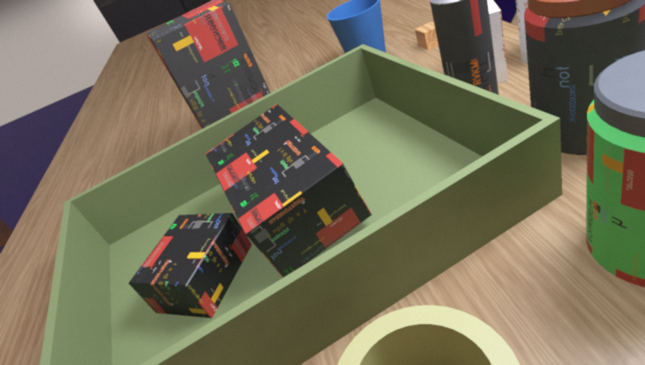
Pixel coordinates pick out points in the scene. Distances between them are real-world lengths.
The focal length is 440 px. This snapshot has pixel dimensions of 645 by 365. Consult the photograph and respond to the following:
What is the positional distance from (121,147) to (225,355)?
1.964ft

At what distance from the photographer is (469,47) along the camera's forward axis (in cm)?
43.9

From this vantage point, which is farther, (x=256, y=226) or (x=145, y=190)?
(x=145, y=190)

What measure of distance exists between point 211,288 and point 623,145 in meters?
0.32

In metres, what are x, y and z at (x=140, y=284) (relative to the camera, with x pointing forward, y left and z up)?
(0.380, 0.157, -0.087)

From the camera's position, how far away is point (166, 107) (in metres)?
0.86

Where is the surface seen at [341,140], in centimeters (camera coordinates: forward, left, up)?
(54.0, -2.4, 5.2)

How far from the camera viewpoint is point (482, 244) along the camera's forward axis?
34.8 cm

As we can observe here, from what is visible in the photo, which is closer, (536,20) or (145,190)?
(536,20)

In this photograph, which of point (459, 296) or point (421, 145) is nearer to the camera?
point (459, 296)

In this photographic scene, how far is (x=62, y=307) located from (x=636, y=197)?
40.7cm

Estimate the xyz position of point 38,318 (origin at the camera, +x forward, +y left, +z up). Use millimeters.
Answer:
(473, 303, -146)

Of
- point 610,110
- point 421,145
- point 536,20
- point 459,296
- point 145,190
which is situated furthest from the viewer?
point 145,190

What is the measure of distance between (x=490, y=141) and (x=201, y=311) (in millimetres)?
296

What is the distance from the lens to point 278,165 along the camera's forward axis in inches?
15.78

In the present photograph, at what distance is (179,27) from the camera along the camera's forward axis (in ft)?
1.76

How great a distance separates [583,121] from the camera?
0.36 metres

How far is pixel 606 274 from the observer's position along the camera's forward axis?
11.69 inches

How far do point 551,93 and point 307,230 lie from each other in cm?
23.1

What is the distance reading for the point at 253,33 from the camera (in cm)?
106.9

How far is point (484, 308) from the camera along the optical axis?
30.8 centimetres

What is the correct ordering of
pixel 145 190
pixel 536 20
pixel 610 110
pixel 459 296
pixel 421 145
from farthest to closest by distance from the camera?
pixel 145 190, pixel 421 145, pixel 536 20, pixel 459 296, pixel 610 110

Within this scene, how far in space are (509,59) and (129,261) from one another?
517 mm
